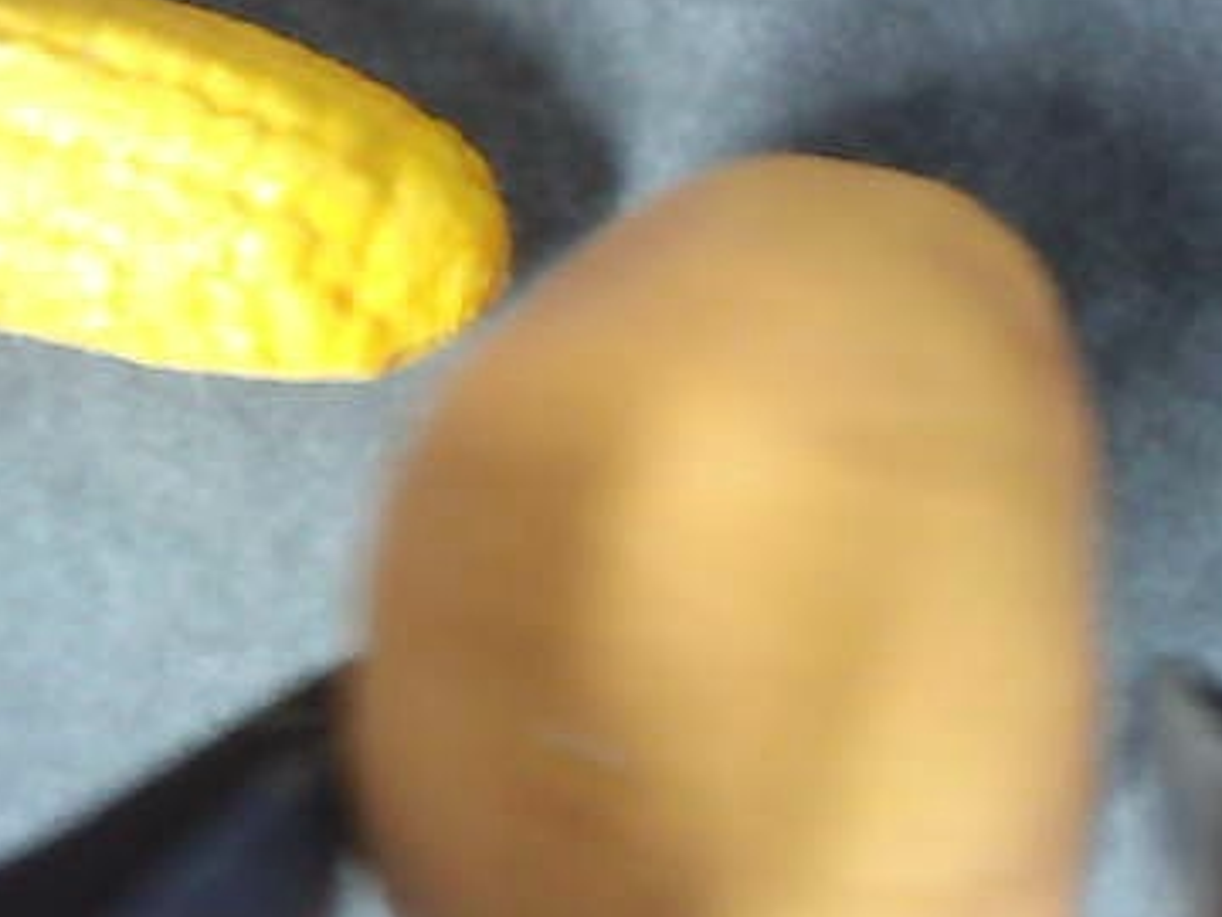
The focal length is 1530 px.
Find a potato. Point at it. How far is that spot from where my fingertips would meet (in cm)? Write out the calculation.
Where the fingertips would meet: pixel (759, 698), depth ≈ 13.4 cm
Potato: pixel (734, 609), depth ≈ 10.0 cm
Forward = object depth - fingertip depth = 10.0 - 13.4 = -3.4 cm
Right of the fingertips ≈ -0.2 cm
Down from the fingertips ≈ -1.2 cm
Total distance = √(forward² + right² + down²) = √((-3.4)² + (-0.2)² + (-1.2)²) = 3.6 cm
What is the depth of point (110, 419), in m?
0.178
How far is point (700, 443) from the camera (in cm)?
10.2
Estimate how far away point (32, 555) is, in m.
0.183
